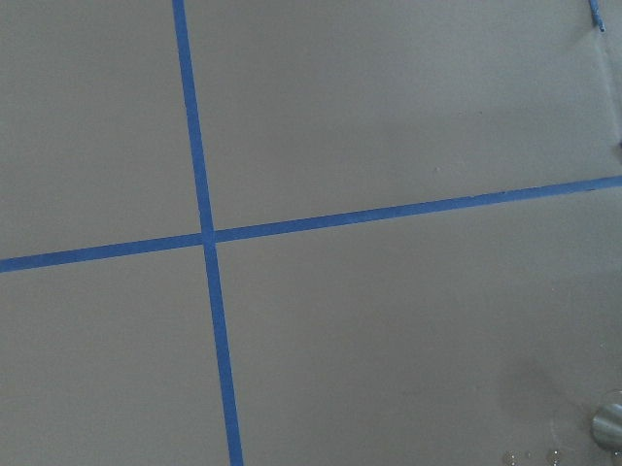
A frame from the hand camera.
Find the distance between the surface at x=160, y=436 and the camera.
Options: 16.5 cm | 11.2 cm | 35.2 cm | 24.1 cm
35.2 cm
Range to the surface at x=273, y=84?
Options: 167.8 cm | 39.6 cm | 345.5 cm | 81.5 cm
39.6 cm
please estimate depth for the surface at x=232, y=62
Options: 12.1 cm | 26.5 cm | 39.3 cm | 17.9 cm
39.3 cm
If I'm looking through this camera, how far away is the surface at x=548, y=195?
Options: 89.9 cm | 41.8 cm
41.8 cm
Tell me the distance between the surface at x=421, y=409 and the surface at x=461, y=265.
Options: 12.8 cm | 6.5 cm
12.8 cm
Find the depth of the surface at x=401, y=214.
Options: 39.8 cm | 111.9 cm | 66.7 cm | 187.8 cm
39.8 cm
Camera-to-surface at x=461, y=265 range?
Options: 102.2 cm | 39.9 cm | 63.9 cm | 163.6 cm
39.9 cm
